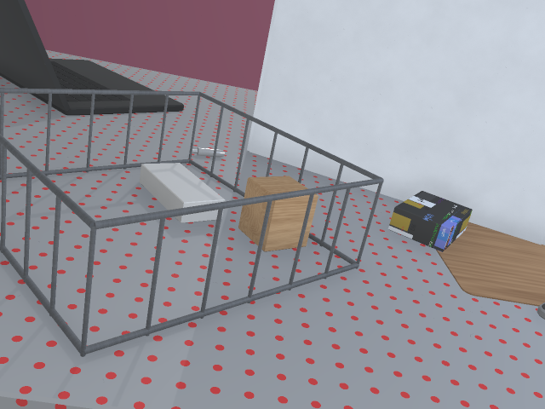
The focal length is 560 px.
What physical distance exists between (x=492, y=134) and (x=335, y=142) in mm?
203

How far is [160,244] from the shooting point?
0.36 metres

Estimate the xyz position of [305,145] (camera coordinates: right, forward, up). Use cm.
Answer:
(3.4, 57.5, 6.1)

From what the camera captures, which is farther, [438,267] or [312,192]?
[438,267]

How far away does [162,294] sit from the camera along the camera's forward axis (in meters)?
0.44

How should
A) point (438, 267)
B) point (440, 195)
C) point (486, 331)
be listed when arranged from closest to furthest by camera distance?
point (486, 331) < point (438, 267) < point (440, 195)

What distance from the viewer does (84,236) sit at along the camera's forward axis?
0.50 metres

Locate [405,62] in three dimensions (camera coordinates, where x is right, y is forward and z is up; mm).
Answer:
(169, 707, 180)

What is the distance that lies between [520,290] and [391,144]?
259 mm

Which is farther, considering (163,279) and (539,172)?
(539,172)

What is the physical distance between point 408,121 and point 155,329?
0.47m

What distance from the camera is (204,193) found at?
0.58 m

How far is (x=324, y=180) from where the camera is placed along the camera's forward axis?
2.553ft

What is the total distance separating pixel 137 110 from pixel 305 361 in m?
0.62

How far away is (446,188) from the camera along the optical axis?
0.73m

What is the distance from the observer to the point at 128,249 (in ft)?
1.62

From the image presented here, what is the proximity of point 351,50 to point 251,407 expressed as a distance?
0.52m

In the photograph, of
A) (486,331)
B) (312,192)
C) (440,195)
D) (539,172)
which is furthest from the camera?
(440,195)

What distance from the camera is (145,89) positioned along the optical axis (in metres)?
1.02

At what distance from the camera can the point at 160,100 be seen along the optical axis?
0.96 metres

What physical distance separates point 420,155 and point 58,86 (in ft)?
1.68

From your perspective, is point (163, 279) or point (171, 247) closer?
point (163, 279)

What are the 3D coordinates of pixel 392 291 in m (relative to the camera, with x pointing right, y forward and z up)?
(0.111, 0.518, -0.081)
